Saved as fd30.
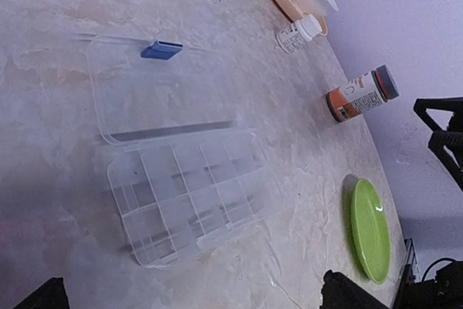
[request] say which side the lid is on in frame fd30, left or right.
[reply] Left
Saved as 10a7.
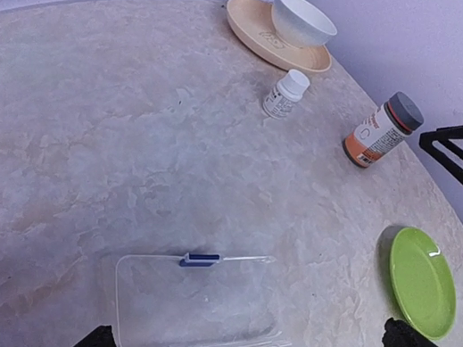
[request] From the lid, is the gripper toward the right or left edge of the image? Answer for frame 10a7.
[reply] Left
